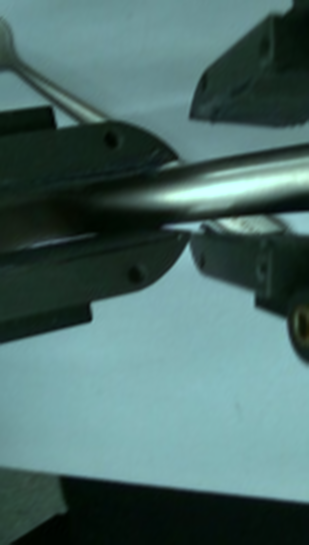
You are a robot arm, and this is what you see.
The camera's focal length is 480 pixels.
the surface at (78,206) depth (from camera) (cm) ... 9.2
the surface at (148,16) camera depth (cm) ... 15.7
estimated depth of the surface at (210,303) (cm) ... 16.5
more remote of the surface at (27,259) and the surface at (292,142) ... surface at (292,142)
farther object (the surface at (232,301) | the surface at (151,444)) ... surface at (151,444)
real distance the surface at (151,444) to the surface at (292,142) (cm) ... 12.1
